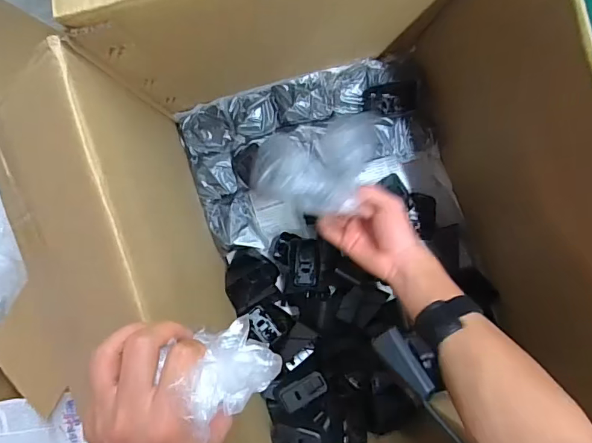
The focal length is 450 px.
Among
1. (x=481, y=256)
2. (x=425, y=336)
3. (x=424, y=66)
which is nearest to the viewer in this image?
(x=425, y=336)

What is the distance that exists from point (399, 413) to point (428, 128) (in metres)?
0.395

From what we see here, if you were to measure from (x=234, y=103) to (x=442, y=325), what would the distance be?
396 millimetres

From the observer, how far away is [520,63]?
1.337ft

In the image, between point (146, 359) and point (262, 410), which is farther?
point (262, 410)

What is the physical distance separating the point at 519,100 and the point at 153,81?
14.39 inches

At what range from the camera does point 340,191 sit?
48.0cm

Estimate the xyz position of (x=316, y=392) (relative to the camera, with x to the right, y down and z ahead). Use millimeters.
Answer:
(28, 238, 629)

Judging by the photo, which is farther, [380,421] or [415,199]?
[415,199]

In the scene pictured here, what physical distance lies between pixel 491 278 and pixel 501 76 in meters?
0.326

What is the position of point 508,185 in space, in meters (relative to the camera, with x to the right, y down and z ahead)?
(0.252, -0.043, 0.529)

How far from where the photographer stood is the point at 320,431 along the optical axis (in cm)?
63.9

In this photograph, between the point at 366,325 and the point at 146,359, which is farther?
the point at 366,325

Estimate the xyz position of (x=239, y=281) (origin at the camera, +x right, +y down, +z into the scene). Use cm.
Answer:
(-8.3, 8.8, 66.1)

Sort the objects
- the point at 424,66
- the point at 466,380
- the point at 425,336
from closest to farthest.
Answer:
the point at 466,380, the point at 425,336, the point at 424,66

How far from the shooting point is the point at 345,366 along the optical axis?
0.650m

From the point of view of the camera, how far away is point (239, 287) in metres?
0.662

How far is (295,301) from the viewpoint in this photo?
2.147 feet

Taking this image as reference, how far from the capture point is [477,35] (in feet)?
1.543

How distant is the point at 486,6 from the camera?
16.84 inches

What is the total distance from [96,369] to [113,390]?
0.057ft

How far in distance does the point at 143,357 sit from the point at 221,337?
5.0cm

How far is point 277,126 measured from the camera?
2.064ft
